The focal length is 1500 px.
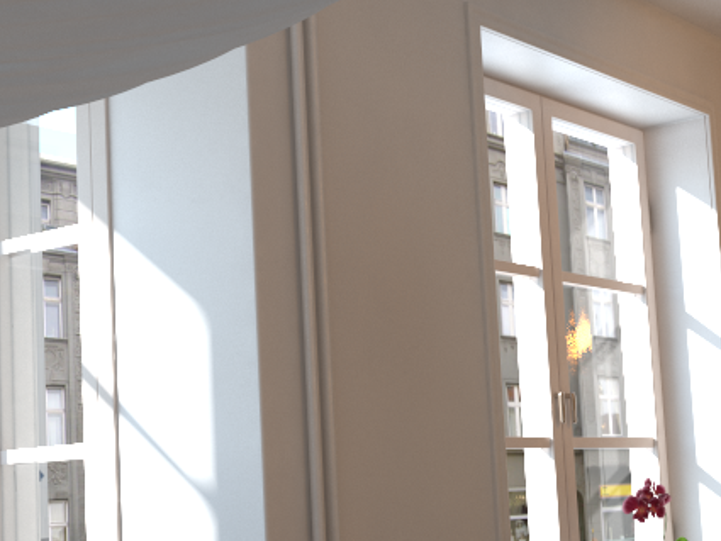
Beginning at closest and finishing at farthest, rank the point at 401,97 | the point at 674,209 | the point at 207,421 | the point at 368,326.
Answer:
1. the point at 207,421
2. the point at 368,326
3. the point at 401,97
4. the point at 674,209

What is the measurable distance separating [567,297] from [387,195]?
164 feet

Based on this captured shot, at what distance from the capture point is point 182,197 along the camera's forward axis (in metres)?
3.43

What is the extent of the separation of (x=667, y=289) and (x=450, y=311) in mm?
1657

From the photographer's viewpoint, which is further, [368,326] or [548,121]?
[548,121]

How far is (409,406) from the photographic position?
12.0 ft

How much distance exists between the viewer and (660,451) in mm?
5153

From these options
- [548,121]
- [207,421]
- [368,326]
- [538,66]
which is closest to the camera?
[207,421]

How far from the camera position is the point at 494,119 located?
5321cm

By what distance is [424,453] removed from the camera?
12.1 feet

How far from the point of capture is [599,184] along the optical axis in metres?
55.0

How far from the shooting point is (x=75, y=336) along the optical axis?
56525mm

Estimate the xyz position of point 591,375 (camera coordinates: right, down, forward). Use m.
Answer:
(8.15, 3.72, 52.93)

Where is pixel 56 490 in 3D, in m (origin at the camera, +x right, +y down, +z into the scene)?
(-11.23, 8.16, 55.19)

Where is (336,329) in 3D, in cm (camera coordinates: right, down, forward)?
(-5, 14, 347)

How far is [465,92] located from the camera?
404 cm

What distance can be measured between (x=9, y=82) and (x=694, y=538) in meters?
4.59

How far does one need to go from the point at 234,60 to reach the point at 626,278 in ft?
76.7

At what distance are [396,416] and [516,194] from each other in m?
24.0

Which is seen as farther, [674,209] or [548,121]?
[674,209]

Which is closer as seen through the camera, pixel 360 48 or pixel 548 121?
pixel 360 48

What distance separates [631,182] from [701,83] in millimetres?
10196

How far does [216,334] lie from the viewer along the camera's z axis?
3328mm
